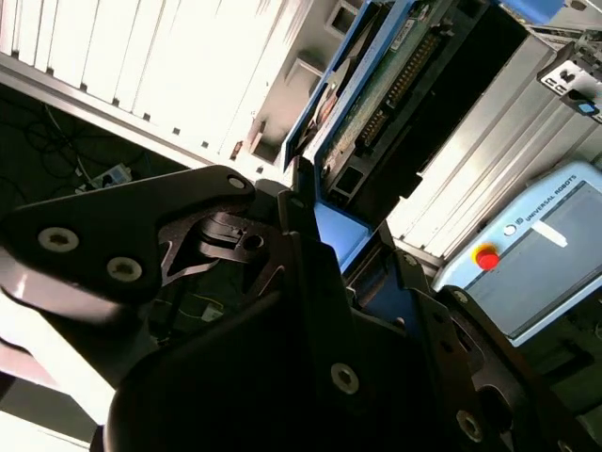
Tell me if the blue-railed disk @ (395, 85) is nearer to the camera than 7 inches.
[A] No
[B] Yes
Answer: [B]
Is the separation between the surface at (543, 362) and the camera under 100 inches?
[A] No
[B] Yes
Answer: [B]
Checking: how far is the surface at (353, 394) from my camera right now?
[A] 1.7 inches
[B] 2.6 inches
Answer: [B]
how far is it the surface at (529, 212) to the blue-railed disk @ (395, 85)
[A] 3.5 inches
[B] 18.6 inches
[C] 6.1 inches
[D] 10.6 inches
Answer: [B]
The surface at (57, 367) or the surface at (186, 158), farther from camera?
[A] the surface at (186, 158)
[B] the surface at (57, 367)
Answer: [A]
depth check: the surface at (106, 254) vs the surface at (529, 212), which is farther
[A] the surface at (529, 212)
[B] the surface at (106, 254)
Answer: [A]
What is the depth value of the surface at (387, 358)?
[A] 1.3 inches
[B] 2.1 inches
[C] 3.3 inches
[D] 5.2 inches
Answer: [C]
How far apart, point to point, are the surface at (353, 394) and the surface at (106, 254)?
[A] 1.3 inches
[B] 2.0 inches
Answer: [B]
